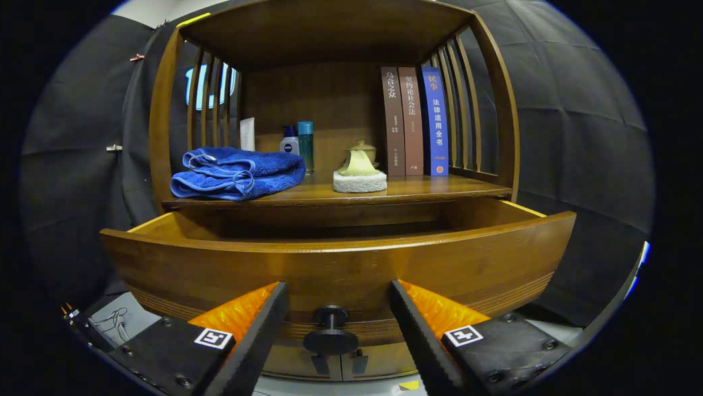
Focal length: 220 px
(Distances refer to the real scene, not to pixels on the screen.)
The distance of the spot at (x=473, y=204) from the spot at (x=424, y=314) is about 28.6 cm.
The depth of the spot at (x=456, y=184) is 31.9 cm.
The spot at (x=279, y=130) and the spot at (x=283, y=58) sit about 24.2 cm from each other.
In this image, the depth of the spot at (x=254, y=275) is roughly 13.5 cm.
